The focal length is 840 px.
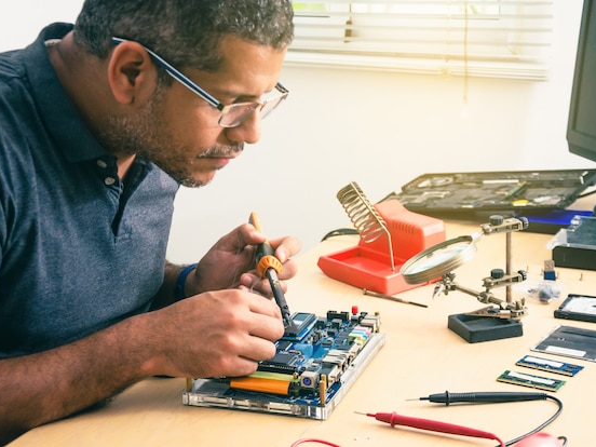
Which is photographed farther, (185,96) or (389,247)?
(389,247)

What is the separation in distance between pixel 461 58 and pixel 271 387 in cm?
164

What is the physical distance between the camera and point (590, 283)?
1.59 m

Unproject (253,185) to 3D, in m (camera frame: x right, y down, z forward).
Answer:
(-0.16, -0.13, 2.94)

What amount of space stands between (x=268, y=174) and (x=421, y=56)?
2.24 feet

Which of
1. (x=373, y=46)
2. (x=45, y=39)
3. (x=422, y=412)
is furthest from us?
(x=373, y=46)

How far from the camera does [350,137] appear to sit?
2.71m

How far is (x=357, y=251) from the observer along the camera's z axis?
1.73 metres

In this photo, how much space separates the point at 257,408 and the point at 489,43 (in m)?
1.67

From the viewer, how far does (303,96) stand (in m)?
2.77

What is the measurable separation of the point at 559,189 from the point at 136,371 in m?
1.23

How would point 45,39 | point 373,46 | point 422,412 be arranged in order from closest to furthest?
point 422,412 < point 45,39 < point 373,46

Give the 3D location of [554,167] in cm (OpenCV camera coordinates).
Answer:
(74, -16, 243)

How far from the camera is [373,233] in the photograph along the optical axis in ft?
5.49

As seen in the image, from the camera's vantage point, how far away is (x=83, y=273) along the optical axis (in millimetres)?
1306

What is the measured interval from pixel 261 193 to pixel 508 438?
1.97 metres

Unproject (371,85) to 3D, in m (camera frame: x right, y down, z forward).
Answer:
(0.23, -0.43, 2.64)

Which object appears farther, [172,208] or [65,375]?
[172,208]

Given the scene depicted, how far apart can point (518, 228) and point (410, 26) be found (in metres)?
1.34

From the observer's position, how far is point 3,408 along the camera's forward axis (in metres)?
1.11

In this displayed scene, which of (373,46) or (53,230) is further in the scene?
(373,46)

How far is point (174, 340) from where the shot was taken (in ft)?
3.77

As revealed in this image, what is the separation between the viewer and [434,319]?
144 centimetres
